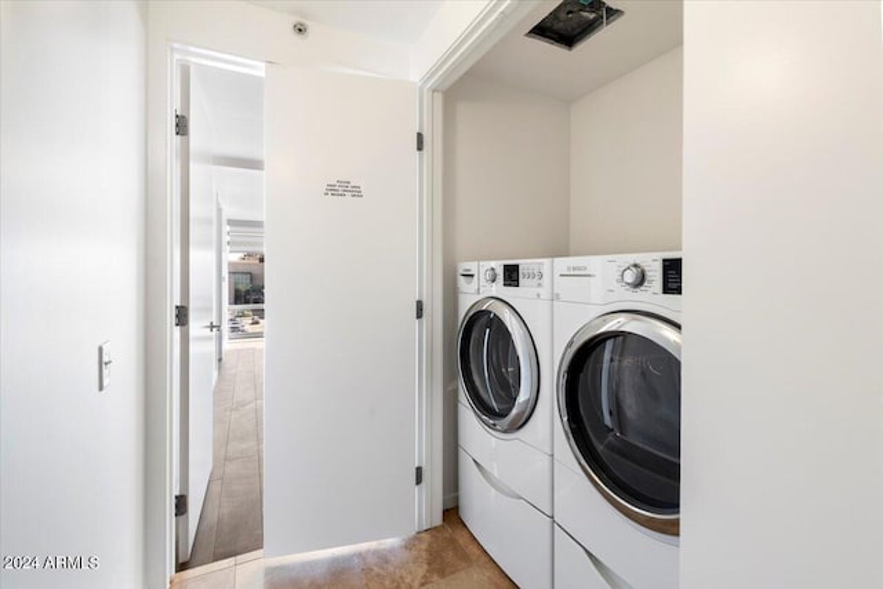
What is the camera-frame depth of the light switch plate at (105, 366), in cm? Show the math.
Edge pixels: (105, 341), (105, 390)
Physical span across the view ≈ 12.3 cm
Span in the image = 390 − 341 = 49 px
Focal length ≈ 370 px
Depth = focal length × physical span / span in the image = 370 × 12.3 / 49 = 92.9 cm
